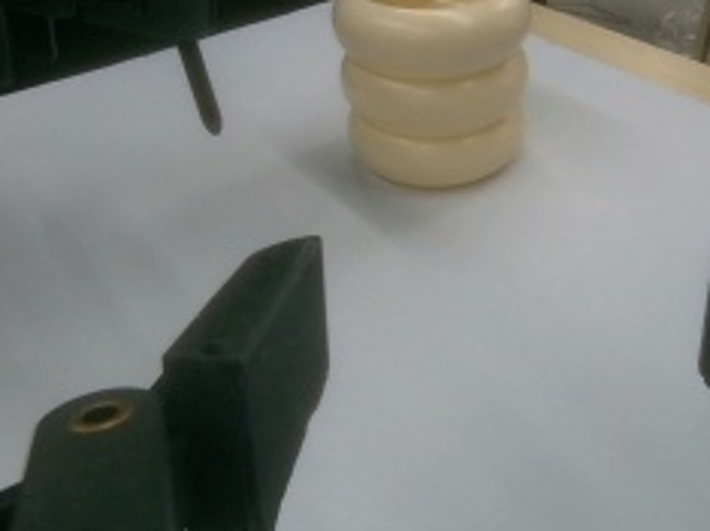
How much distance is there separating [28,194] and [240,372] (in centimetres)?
37.0

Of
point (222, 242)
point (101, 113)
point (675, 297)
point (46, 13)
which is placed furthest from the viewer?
point (101, 113)

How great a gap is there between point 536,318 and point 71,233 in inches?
9.56

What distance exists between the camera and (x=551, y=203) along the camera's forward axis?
0.34 metres

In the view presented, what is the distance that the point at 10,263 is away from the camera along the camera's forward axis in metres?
0.35

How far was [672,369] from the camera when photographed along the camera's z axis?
0.25 m

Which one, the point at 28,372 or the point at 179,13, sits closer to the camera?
the point at 179,13

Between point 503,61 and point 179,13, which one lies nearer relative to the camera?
point 179,13

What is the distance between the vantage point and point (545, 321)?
282 mm

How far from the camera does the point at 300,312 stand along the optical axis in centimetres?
8.8

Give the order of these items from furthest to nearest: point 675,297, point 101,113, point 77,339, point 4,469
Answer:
1. point 101,113
2. point 77,339
3. point 675,297
4. point 4,469

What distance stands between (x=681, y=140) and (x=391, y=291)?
0.702 feet

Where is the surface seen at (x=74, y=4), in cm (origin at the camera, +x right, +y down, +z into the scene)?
(-9.3, -8.8, 23.1)

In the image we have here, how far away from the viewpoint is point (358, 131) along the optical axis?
1.198 feet

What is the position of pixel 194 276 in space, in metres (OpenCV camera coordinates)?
(-0.074, 0.005, 0.329)

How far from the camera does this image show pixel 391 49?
312mm

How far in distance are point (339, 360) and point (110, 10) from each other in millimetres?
155

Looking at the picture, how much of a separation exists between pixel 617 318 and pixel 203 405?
0.24 m

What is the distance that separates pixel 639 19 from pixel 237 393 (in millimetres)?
2326

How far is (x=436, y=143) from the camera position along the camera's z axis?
341mm

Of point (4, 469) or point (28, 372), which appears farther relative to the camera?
point (28, 372)

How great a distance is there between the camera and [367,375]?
10.72 inches

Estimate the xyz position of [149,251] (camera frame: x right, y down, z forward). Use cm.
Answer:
(-10.0, -0.7, 34.7)
